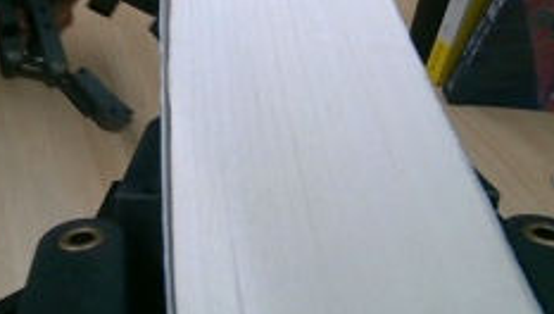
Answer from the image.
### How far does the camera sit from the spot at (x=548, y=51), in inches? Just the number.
13.3

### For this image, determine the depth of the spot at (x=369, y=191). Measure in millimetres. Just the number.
73

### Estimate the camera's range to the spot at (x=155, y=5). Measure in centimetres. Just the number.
30.5

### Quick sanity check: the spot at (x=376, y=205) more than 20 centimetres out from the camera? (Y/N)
N

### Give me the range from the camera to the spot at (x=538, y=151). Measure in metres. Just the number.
0.363

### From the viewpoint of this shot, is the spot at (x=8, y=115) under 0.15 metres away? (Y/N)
N

